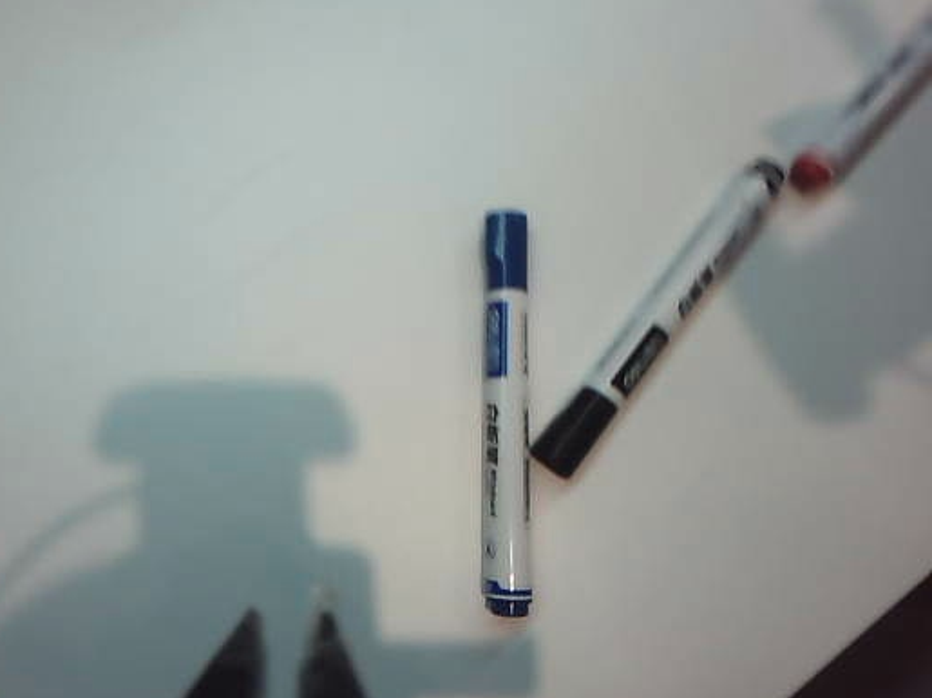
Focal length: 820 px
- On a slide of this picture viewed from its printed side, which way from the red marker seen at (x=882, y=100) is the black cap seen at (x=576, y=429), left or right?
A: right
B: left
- B
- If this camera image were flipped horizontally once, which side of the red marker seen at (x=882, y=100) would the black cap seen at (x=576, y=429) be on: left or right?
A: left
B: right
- B
